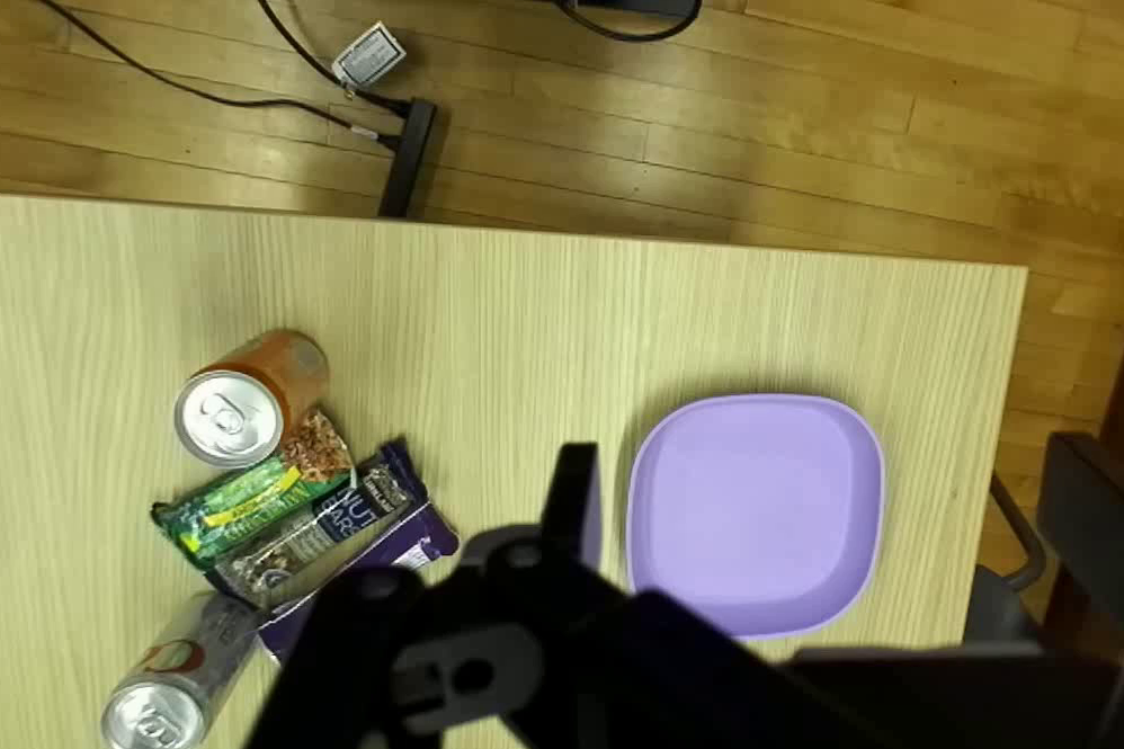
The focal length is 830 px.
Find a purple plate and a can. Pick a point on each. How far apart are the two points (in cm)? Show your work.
Purple plate: pixel (756, 484), depth ≈ 60.2 cm
Can: pixel (166, 701), depth ≈ 45.3 cm
Gap across the image ≈ 35.5 cm
Depth gap = 60.2 − 45.3 = 14.9 cm
Distance = √(gap across the image² + depth gap²) = √(35.5² + 14.9²) = 38.5 cm
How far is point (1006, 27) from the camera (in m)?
1.376
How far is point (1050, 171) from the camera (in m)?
1.454
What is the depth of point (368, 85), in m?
1.184
